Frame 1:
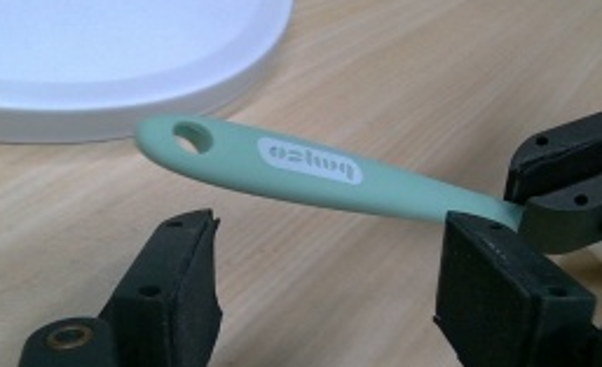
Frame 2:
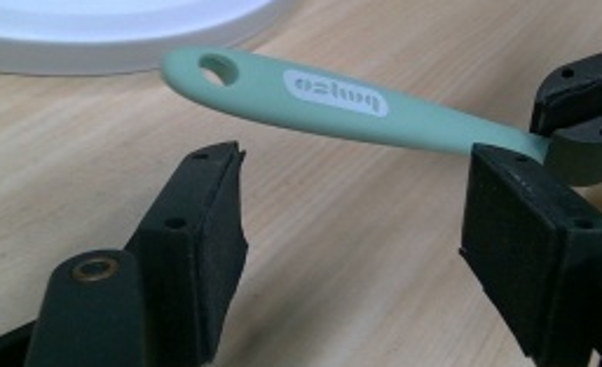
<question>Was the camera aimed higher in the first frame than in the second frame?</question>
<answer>Yes.</answer>
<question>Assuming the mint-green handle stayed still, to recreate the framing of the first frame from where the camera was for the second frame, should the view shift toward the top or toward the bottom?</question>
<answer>Toward the top.</answer>
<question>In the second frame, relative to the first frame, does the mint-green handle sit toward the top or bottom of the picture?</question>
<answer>Top.</answer>
